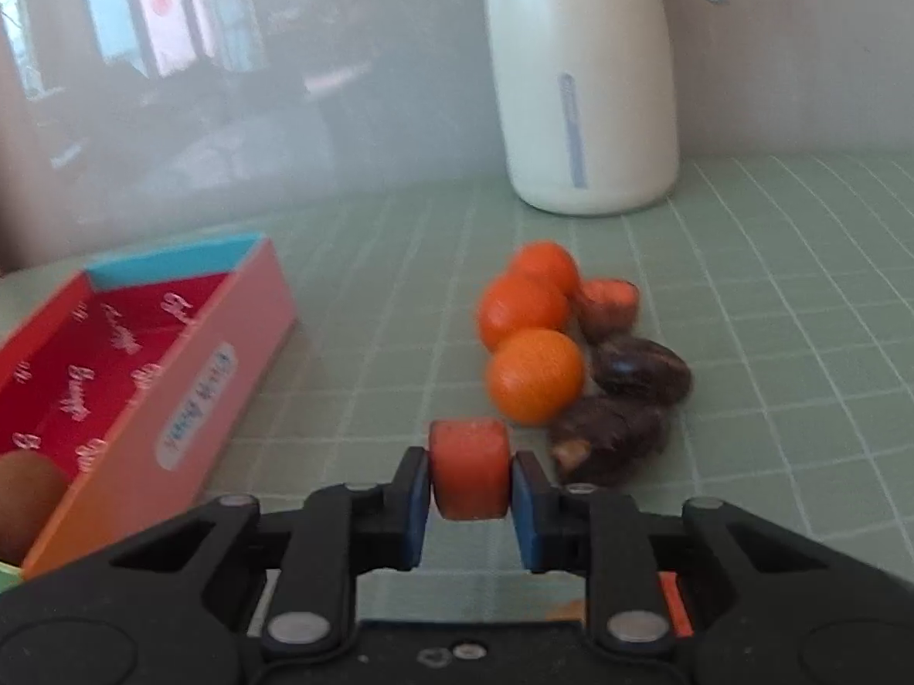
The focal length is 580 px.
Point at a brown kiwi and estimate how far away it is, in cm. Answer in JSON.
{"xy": [9, 501], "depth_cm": 17.5}
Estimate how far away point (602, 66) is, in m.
0.32
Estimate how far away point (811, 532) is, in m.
0.16
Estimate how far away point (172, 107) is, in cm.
49.4
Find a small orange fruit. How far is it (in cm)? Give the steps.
Position in the image: (537, 372)
Opposite edges: (496, 404), (573, 343)
Size in the image = sqrt((573 - 496)^2 + (404 - 343)^2) = 98 px
True size ≈ 3.8 cm
Distance = focal length * true size / size in the image = 580 * 3.8 / 98 = 22.5 cm
